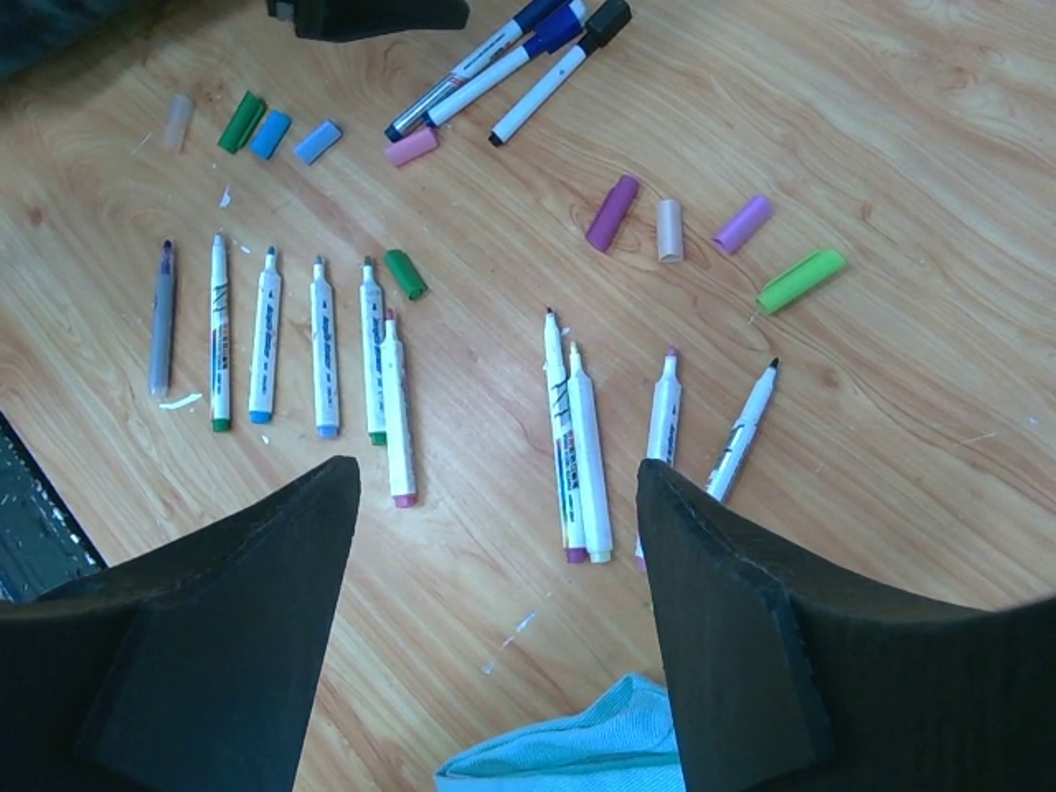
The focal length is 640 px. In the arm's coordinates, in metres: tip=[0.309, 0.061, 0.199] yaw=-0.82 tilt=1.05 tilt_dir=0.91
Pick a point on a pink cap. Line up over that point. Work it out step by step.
Pink cap: at (419, 141)
Spot straight below the gripper: (604, 489)
Gap right in the picture ≈ -0.105 m
Gap up in the picture ≈ 0.204 m
Picture right, in the arm's axes = (cos(yaw), sin(yaw)) = (cos(-0.82), sin(-0.82)) = (0.682, -0.731)
Picture up, in the arm's axes = (-sin(yaw), cos(yaw)) = (0.731, 0.682)
Move = gap right · picture right + gap up · picture up = -0.105 · (0.682, -0.731) + 0.204 · (0.731, 0.682) = (0.078, 0.216) m
New position = tip + move = (0.309, 0.061) + (0.078, 0.216) = (0.387, 0.277) m
Distance to move = √(0.078² + 0.216²) = 0.230 m
Lined up before moving (within 0.02 m)? 0.230 ≥ 0.02, so no
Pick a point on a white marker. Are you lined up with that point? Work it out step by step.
White marker: at (324, 355)
Spot straight below the gripper: (604, 489)
Gap right in the picture ≈ -0.163 m
Gap up in the picture ≈ 0.077 m
Picture right, in the arm's axes = (cos(yaw), sin(yaw)) = (cos(-0.82), sin(-0.82)) = (0.682, -0.731)
Picture up, in the arm's axes = (-sin(yaw), cos(yaw)) = (0.731, 0.682)
Move = gap right · picture right + gap up · picture up = -0.163 · (0.682, -0.731) + 0.077 · (0.731, 0.682) = (-0.055, 0.172) m
New position = tip + move = (0.309, 0.061) + (-0.055, 0.172) = (0.254, 0.233) m
Distance to move = √((-0.055)² + 0.172²) = 0.181 m
Lined up (within 0.02 m)? 0.181 ≥ 0.02, so no
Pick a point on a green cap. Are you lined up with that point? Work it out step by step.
Green cap: at (827, 263)
Spot straight below the gripper: (604, 489)
Gap right in the picture ≈ 0.110 m
Gap up in the picture ≈ 0.106 m
Picture right, in the arm's axes = (cos(yaw), sin(yaw)) = (cos(-0.82), sin(-0.82)) = (0.682, -0.731)
Picture up, in the arm's axes = (-sin(yaw), cos(yaw)) = (0.731, 0.682)
Move = gap right · picture right + gap up · picture up = 0.110 · (0.682, -0.731) + 0.106 · (0.731, 0.682) = (0.153, -0.008) m
New position = tip + move = (0.309, 0.061) + (0.153, -0.008) = (0.462, 0.053) m
Distance to move = √(0.153² + (-0.008)²) = 0.153 m
Lined up (within 0.02 m)? 0.153 ≥ 0.02, so no
